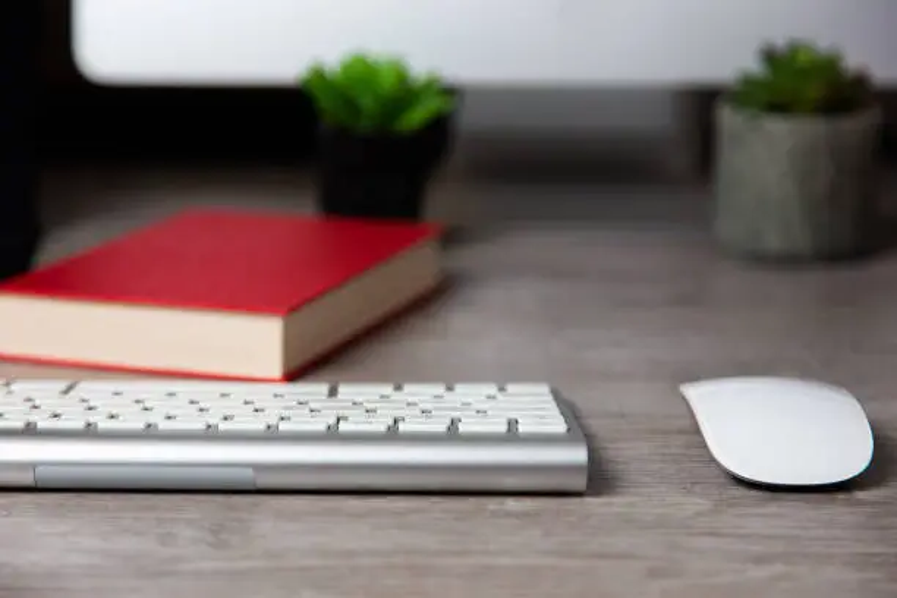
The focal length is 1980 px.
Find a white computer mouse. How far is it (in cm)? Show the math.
Location: (781, 430)
Edges: (682, 395), (872, 449)
Size in pixels = √((872 - 682)² + (449 - 395)²) = 198 px
True size ≈ 6.3 cm
Distance from the camera = focal length · true size / size in pixels = 1980 · 6.3 / 198 = 63.0 cm
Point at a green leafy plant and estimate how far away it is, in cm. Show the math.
Location: (375, 96)
Edges: (301, 84), (453, 104)
Size in pixels = √((453 - 301)² + (104 - 84)²) = 153 px
True size ≈ 6.9 cm
Distance from the camera = focal length · true size / size in pixels = 1980 · 6.9 / 153 = 89.3 cm
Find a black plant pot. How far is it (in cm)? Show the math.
Location: (380, 172)
Edges: (318, 188), (447, 153)
Size in pixels = √((447 - 318)² + (188 - 153)²) = 134 px
True size ≈ 6.0 cm
Distance from the camera = focal length · true size / size in pixels = 1980 · 6.0 / 134 = 88.7 cm
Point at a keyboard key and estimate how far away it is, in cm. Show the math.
Location: (40, 386)
Edges: (9, 386), (71, 384)
Size in pixels = √((71 - 9)² + (386 - 384)²) = 62 px
True size ≈ 2.1 cm
Distance from the camera = focal length · true size / size in pixels = 1980 · 2.1 / 62 = 67.1 cm
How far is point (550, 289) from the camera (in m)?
0.834
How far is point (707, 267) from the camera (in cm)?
87.2
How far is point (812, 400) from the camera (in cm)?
64.6
